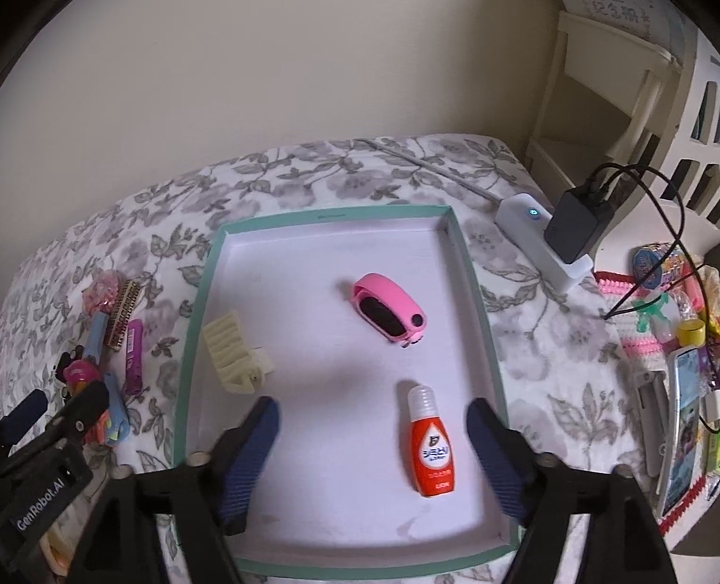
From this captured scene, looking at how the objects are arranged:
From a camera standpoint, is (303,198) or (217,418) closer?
(217,418)

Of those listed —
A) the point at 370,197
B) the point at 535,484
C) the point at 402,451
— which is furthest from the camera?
the point at 370,197

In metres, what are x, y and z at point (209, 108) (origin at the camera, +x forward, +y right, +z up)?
(0.348, -0.234, 0.292)

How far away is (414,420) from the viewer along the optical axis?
0.177 metres

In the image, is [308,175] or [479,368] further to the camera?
[308,175]

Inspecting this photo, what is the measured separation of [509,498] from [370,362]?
0.526ft

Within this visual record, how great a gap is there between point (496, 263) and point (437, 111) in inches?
11.86

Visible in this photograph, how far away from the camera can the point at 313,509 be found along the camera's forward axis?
157 millimetres

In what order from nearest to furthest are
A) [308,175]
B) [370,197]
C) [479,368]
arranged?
[479,368] → [370,197] → [308,175]

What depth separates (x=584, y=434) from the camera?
0.167 metres

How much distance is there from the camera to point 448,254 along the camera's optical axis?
0.884 ft

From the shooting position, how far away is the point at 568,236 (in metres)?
0.212

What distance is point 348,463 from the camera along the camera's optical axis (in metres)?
0.175

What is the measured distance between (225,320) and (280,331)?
0.055 metres

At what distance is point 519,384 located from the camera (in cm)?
19.9

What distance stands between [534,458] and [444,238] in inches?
9.62

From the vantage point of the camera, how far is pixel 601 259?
0.851 feet

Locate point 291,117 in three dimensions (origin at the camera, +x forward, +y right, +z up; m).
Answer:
(0.390, -0.107, 0.273)

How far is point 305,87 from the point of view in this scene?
35.5 centimetres

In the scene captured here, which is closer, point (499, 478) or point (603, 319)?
point (499, 478)

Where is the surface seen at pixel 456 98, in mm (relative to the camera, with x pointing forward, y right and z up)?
(382, 150, 318)

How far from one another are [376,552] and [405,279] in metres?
0.221

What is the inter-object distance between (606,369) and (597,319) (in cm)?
5.5
